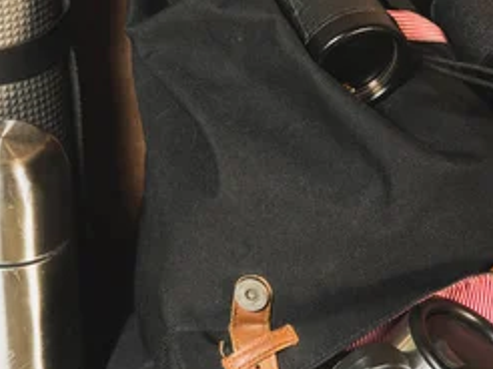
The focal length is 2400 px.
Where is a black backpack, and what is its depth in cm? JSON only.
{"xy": [333, 287], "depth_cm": 125.5}
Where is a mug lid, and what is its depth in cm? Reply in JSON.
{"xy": [471, 357], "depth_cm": 122.5}
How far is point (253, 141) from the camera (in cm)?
126.2
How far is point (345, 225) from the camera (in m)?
1.248
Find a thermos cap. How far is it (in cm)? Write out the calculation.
Pixel: (5, 195)
Endpoints: (3, 265), (9, 121)
Size in the image = sqrt((9 - 3)**2 + (265 - 121)**2) = 144 px
Real size ~ 7.8 cm
Distance = focal length * real size / size in the image = 2400 * 7.8 / 144 = 130.0 cm
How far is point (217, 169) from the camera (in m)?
1.268
